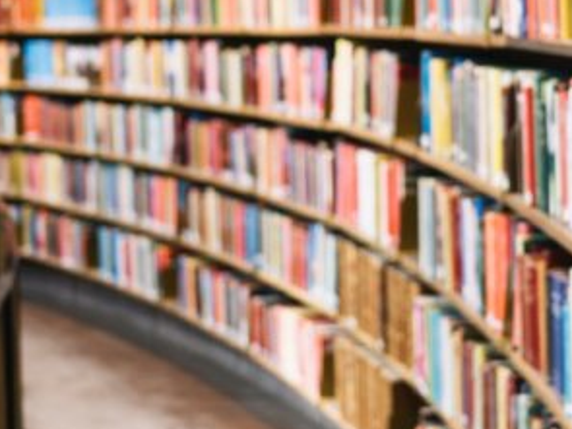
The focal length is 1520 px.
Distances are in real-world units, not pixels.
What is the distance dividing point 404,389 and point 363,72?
973 mm

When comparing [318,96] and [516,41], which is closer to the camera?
[516,41]

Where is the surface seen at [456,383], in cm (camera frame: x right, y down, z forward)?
(43, 42, 384)

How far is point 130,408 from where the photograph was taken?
6.31 meters

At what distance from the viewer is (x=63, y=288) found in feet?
28.4

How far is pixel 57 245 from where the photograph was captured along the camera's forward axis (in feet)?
26.3

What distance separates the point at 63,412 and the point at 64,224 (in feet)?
5.99

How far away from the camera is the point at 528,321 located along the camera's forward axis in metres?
3.07

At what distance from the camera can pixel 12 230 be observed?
4185 mm

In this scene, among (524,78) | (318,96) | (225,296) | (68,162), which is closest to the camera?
(524,78)

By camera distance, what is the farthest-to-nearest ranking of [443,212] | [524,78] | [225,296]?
[225,296] > [443,212] > [524,78]

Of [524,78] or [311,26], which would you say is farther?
[311,26]

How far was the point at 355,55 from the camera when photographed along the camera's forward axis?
475cm

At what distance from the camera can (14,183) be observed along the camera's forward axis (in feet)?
27.7

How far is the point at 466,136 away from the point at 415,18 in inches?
26.4

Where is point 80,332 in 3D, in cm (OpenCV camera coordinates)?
(-104, 60, 780)

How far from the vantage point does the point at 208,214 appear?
6.44m

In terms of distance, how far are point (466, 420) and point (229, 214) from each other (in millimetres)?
2587

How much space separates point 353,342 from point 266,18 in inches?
55.1

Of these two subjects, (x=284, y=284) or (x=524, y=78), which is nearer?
(x=524, y=78)

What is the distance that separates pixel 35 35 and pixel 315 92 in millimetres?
3508

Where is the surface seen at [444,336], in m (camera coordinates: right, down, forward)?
(0.41, 0.31, 3.92)

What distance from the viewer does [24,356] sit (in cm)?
720
